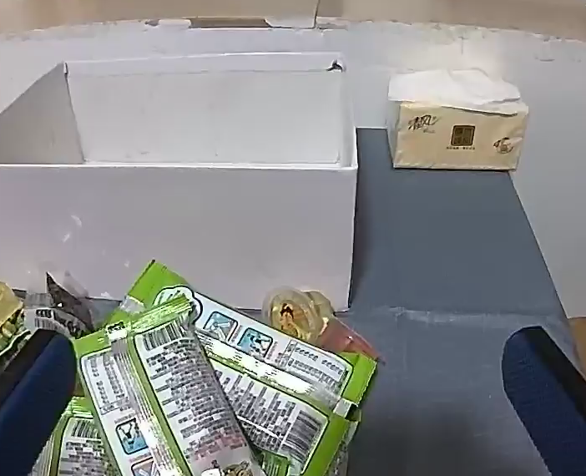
The spot at (515, 427) closer than the spot at (31, 137)?
Answer: Yep
depth check: the spot at (213, 88) vs the spot at (403, 386), which is farther
Reply in plain English.
Answer: the spot at (213, 88)
Along the optical axis, what's the offset from the spot at (243, 421) to the spot at (103, 120)? Reply in plain English.
Answer: Something like 24.8cm.
Please determine how far apart the spot at (243, 421) and the spot at (103, 120) are. Reply in plain English.
Answer: Somewhere around 37.0cm.
What distance is the spot at (134, 250) from the camera at? Reply in plain English.
Answer: The depth is 33.9cm.
How much distance lies between the spot at (403, 386) and the spot at (515, 427), point to point? Reply in plain English.
Answer: That's roughly 7.7cm.
